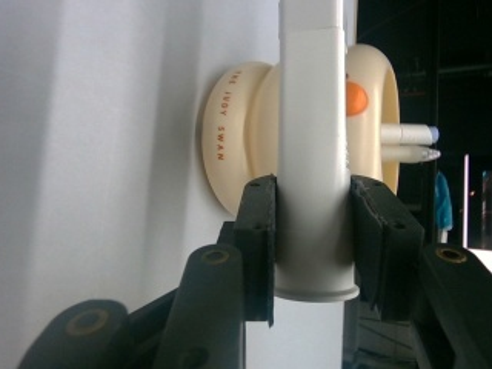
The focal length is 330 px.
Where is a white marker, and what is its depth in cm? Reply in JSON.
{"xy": [311, 154], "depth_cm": 8.6}
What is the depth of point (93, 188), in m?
0.13
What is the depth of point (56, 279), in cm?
11.9
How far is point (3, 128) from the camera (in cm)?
10.5
